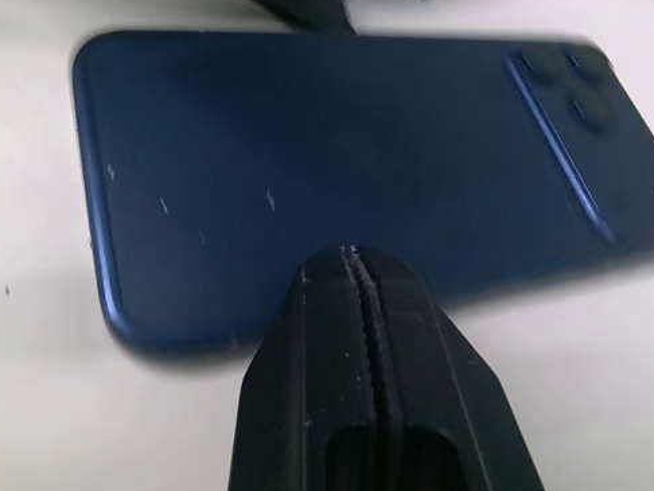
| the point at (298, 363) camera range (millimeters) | 63 |
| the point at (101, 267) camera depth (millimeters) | 86 |
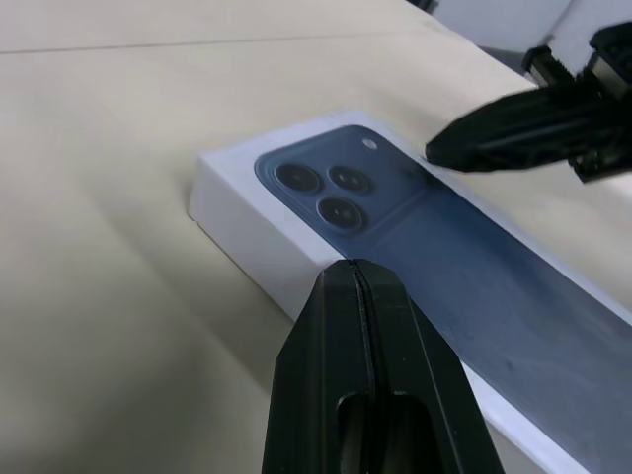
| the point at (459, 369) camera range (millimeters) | 63 |
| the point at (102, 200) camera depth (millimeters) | 131 |
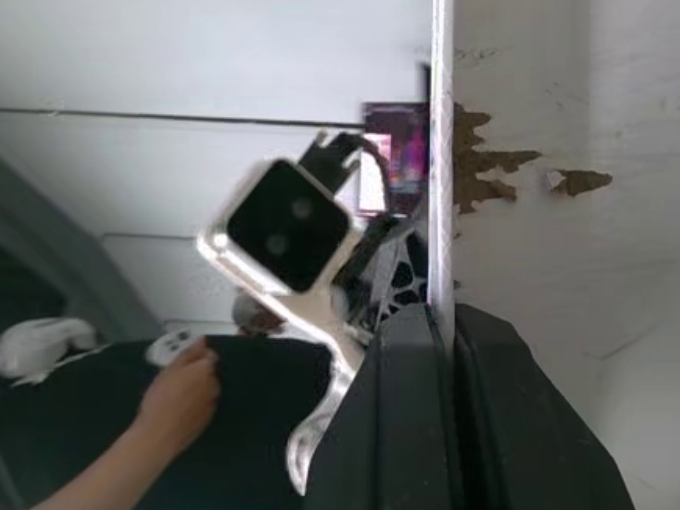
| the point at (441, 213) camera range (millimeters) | 83 |
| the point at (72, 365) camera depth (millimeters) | 921 |
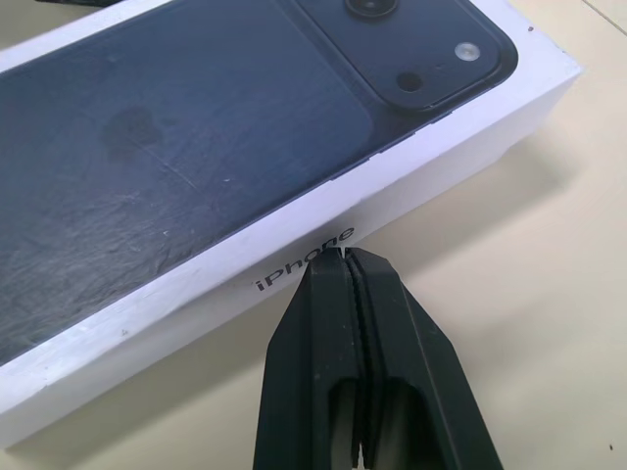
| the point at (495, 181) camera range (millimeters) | 129 |
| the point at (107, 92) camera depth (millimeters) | 99 |
